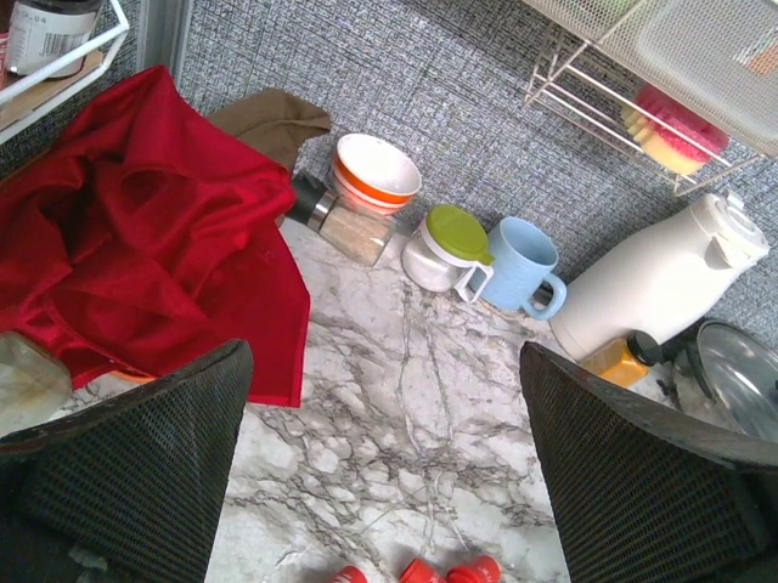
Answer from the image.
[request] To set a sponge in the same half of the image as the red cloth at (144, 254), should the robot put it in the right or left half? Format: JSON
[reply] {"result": "left"}
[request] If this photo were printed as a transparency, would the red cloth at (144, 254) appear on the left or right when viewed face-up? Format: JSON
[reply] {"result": "left"}
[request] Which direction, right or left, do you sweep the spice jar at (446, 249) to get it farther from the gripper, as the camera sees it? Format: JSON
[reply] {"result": "right"}
